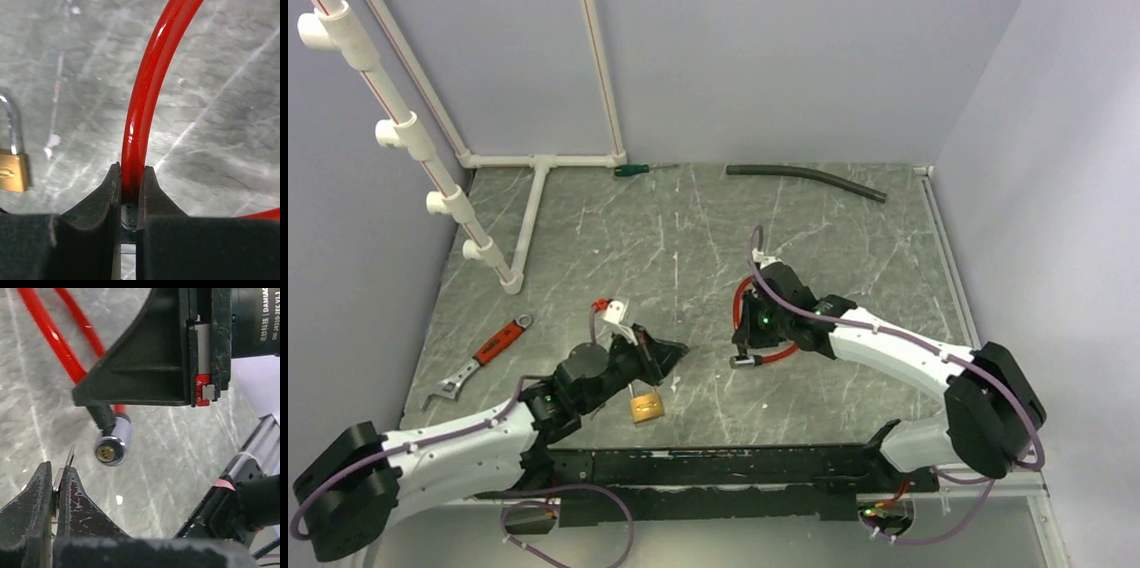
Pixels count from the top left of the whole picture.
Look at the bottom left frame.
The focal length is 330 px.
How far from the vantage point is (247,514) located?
0.474 metres

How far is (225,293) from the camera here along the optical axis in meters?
0.186

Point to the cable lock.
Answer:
(112,443)

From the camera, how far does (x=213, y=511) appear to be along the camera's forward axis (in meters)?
0.443

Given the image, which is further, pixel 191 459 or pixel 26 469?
pixel 191 459

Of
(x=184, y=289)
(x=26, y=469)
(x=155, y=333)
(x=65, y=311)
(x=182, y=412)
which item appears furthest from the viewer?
(x=182, y=412)

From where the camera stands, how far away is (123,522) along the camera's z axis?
33.2cm

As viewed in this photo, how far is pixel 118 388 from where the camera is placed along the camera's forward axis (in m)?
0.233

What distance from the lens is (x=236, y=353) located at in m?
0.215

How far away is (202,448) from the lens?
0.495 m

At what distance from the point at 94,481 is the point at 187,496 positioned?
145mm

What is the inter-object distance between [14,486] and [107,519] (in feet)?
0.646

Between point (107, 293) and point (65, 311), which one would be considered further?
point (107, 293)

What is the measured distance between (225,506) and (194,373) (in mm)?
297

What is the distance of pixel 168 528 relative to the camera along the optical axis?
0.379m

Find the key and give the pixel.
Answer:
(69, 461)

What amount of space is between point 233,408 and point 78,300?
33.7 cm

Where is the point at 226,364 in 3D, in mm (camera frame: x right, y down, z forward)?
(47, -36, 200)

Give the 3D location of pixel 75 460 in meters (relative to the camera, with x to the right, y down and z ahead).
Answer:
(-0.063, 0.032, 0.317)
